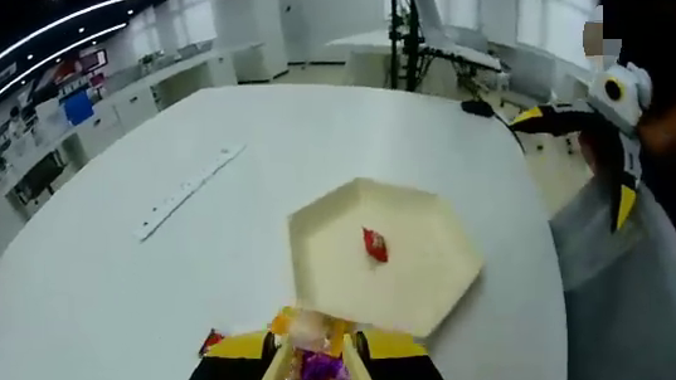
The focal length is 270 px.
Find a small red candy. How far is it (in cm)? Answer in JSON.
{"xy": [374, 240], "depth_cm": 27.7}
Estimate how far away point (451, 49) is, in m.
0.638
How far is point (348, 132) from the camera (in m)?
0.524
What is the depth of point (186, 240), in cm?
34.2
